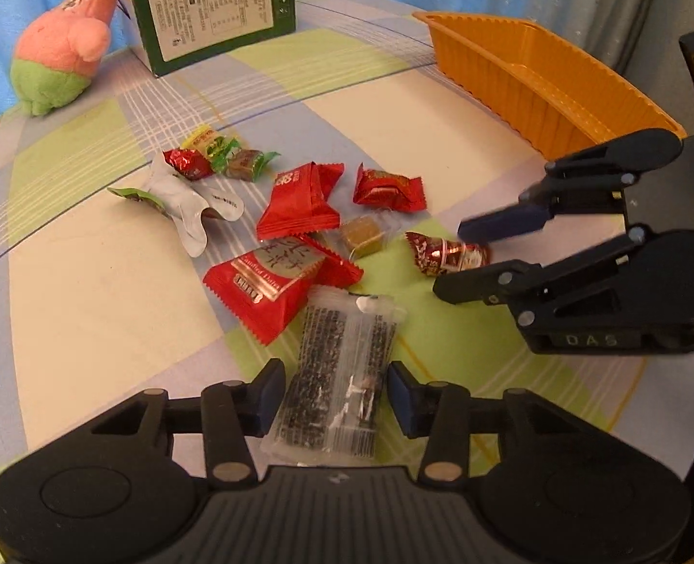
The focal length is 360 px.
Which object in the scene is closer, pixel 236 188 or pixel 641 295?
pixel 641 295

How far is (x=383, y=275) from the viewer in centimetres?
20.4

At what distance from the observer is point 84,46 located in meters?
0.268

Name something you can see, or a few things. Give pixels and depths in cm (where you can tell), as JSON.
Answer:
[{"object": "pink plush toy", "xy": [61, 56]}, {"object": "green box", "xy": [212, 18], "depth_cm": 32.7}, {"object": "brown cube candy", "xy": [361, 230], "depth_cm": 20.8}, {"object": "orange tray", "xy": [541, 86]}, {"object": "dark red foil candy", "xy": [444, 258], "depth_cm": 19.4}]

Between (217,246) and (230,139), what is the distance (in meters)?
0.102

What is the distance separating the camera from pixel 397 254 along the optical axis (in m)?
0.213

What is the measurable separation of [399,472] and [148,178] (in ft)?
0.839

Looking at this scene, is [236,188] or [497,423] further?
[236,188]

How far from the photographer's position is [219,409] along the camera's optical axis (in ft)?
0.278

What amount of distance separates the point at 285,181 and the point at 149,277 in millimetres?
102

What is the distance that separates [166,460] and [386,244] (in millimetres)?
178

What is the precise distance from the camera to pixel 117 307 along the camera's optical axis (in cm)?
18.5

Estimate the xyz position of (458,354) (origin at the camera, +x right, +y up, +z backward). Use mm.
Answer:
(58, -38, -180)

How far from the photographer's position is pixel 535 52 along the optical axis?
0.370 m

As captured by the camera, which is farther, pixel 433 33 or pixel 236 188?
pixel 433 33

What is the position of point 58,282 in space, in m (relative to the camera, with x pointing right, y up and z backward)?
(-0.197, 0.000, -0.190)

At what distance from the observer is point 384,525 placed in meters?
0.048

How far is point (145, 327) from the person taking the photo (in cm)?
18.0
